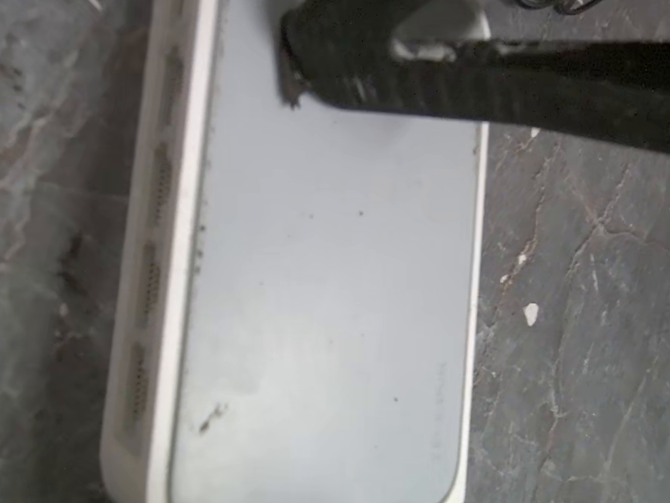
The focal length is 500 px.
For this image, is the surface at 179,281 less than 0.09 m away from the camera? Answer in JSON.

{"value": true}

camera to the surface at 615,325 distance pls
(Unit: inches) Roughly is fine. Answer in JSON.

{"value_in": 8}

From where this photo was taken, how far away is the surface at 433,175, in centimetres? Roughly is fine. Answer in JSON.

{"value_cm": 10}

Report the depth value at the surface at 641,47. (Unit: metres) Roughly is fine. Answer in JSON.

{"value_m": 0.08}

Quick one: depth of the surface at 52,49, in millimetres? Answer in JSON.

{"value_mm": 78}

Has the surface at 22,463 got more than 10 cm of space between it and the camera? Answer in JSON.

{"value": false}

